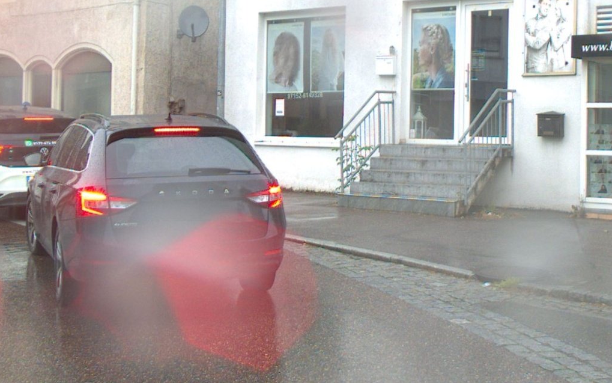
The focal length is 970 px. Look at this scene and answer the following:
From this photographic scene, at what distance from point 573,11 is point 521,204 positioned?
2969mm

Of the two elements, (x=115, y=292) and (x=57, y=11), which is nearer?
(x=115, y=292)

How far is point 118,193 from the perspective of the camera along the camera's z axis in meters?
7.20

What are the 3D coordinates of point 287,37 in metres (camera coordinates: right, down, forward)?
(-0.34, -2.79, 18.42)

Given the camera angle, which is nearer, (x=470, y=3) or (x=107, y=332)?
(x=107, y=332)

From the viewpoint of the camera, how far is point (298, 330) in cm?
728

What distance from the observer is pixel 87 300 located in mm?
7123

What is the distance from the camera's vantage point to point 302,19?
18249 millimetres

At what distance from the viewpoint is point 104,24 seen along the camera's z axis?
21846 mm

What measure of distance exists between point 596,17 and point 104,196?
9634 mm

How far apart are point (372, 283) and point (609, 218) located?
6.31 meters

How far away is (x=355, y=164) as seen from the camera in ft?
56.5

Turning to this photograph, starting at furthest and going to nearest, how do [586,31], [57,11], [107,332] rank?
[57,11] → [586,31] → [107,332]

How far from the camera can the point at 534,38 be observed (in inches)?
589

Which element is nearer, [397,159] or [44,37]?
[397,159]

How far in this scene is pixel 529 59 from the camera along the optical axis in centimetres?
1500

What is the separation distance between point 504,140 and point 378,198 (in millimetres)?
2395

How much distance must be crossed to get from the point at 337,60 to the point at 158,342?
11198mm

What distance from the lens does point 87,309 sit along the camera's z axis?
23.7 ft

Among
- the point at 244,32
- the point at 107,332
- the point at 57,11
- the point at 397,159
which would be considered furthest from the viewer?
the point at 57,11

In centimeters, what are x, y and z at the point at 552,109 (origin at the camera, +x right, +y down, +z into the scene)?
(383, -120, 1484)

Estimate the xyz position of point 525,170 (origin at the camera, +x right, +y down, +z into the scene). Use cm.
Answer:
(347, -31, 1517)

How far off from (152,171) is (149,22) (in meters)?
14.3
